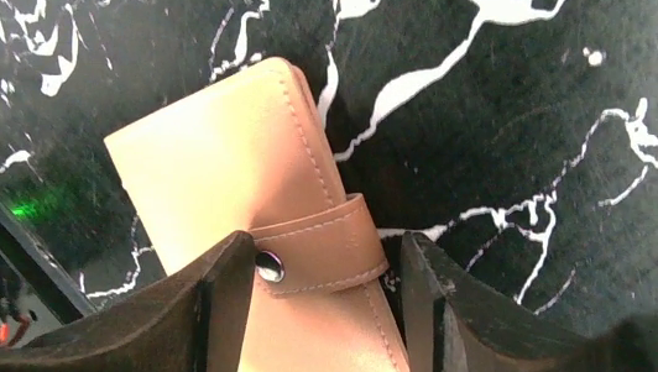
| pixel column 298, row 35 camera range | 14.8 cm |
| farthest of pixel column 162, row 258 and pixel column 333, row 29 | Pixel column 162, row 258 |
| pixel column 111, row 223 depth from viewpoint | 21.5 cm |
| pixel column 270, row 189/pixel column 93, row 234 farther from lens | Pixel column 93, row 234 |
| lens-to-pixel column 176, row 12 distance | 16.6 cm |
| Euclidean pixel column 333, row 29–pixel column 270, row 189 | 4.7 cm |
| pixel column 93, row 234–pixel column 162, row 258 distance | 6.4 cm |
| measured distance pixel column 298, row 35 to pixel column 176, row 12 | 4.4 cm |
